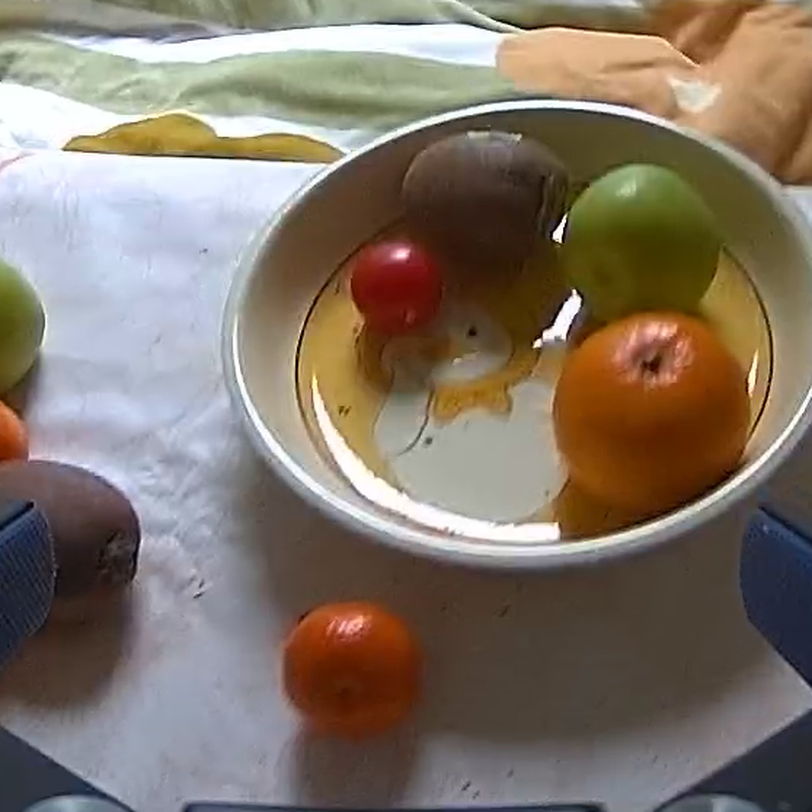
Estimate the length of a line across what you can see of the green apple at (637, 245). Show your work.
Actual size ≈ 5.3 cm
Edges: (562, 262), (721, 228)
Size in pixels = sqrt((721 - 562)^2 + (262 - 228)^2) = 163 px
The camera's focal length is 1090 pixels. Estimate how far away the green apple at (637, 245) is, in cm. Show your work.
Distance from the camera = focal length * actual size / size in pixels = 1090 * 5.3 / 163 = 35.4 cm
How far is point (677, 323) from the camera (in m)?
0.31
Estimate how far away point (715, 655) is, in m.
0.28
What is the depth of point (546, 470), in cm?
33.1
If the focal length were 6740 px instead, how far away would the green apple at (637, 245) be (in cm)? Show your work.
Distance from the camera = focal length * actual size / size in pixels = 6740 * 5.3 / 163 = 219.2 cm
